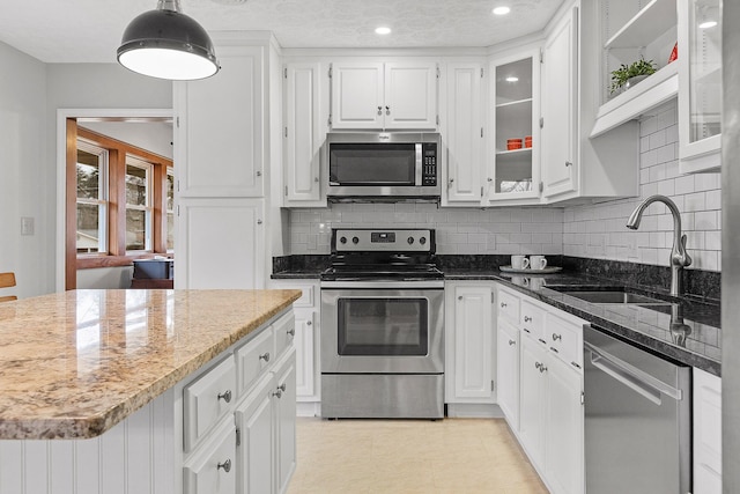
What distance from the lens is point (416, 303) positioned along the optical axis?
3207mm

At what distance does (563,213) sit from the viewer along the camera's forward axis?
12.4ft

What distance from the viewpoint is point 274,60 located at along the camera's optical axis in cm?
337

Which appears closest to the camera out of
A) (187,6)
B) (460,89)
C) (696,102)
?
(696,102)

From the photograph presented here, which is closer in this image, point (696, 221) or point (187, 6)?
point (696, 221)

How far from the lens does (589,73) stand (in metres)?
2.62

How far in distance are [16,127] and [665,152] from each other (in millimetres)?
4025

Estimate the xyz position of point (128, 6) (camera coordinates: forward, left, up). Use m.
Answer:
(2.89, 1.37, 1.37)

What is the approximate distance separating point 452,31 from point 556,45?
658 mm

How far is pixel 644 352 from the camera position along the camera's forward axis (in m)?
1.29

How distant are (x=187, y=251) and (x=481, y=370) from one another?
81.0 inches

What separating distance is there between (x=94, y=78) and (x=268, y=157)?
66.4 inches

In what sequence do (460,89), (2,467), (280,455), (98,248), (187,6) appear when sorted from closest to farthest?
(2,467) < (280,455) < (187,6) < (460,89) < (98,248)

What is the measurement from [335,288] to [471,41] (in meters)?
1.88

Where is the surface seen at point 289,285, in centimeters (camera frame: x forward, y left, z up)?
(330, 52, -25)

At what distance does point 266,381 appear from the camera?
1.70m

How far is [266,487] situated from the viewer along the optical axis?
1703 millimetres

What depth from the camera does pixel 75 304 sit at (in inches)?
71.3

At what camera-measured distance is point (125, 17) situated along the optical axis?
10.0ft

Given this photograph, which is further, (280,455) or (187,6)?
(187,6)

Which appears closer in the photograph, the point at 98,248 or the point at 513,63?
the point at 513,63

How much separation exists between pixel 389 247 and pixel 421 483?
1744mm

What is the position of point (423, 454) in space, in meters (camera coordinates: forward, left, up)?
(2.75, -0.29, -1.12)
